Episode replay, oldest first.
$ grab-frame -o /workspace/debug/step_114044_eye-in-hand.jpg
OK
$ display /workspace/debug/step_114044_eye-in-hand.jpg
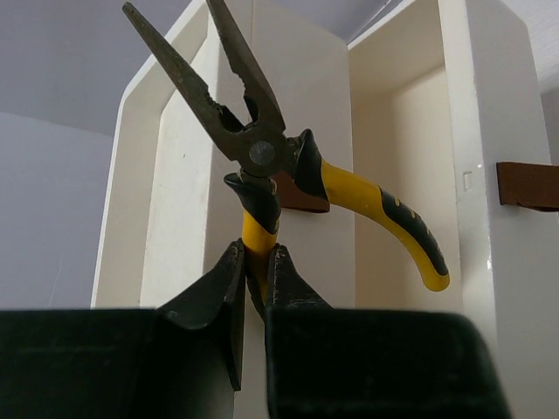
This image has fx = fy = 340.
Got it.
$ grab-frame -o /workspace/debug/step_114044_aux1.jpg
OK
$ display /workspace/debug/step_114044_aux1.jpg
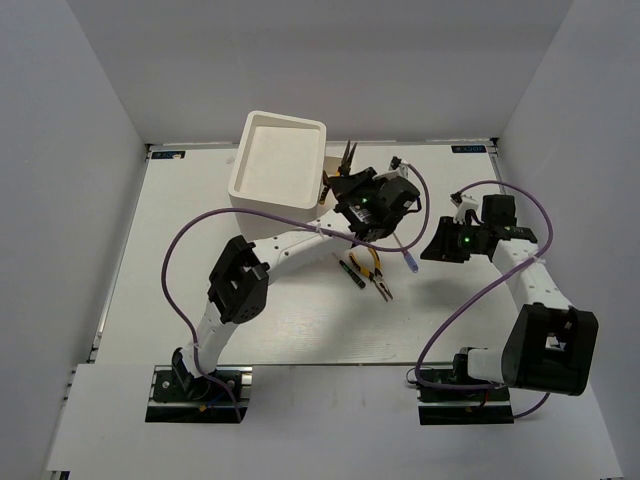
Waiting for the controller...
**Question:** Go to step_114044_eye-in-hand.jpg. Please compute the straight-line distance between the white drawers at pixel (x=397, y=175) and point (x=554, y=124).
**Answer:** About 119 mm, straight-line.

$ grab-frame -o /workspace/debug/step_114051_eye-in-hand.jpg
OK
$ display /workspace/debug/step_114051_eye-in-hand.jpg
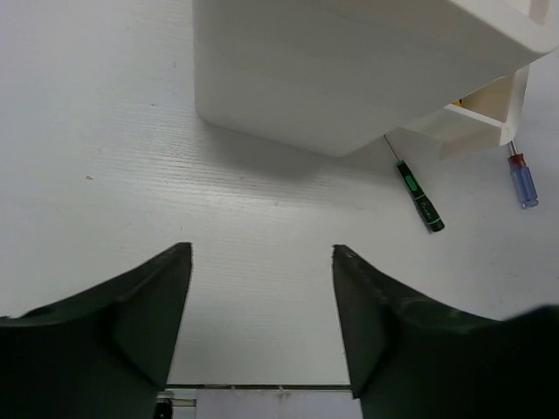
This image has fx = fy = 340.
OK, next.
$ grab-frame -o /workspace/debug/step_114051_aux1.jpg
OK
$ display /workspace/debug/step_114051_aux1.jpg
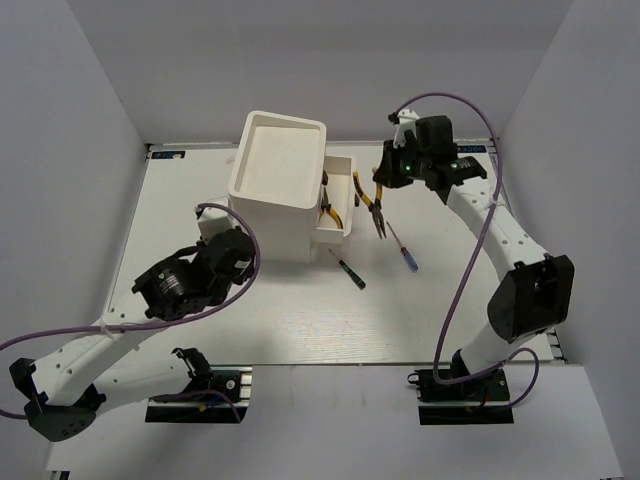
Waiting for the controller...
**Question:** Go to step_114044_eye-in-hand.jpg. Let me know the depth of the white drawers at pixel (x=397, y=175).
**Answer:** The white drawers at pixel (x=397, y=175) sits about 273 mm away.

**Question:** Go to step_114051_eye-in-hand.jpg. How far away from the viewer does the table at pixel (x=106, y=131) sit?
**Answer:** 359 mm or so.

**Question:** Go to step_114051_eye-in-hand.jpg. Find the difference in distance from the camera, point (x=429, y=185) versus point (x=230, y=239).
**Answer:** 59 mm, approximately.

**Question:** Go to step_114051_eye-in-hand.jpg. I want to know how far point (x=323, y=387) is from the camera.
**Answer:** Somewhere near 394 mm.

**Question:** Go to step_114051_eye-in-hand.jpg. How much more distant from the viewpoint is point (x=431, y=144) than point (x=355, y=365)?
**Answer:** 335 mm behind.

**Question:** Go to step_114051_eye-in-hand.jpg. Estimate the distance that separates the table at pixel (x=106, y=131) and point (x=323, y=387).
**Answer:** Roughly 373 mm.

